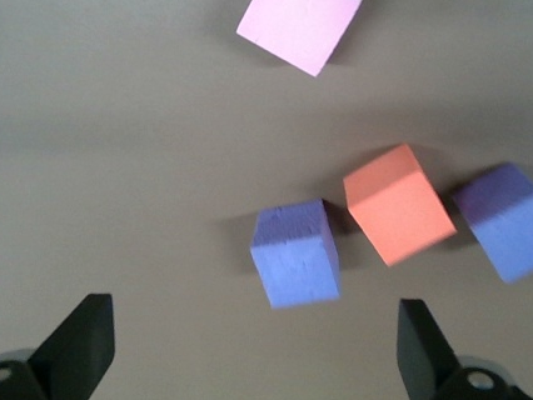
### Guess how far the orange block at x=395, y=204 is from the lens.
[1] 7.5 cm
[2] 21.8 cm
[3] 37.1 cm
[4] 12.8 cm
3

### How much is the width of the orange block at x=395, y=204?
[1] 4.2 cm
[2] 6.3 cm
2

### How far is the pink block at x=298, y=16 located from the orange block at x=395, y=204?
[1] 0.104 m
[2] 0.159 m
2

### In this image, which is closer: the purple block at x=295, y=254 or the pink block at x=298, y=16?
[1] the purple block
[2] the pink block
2

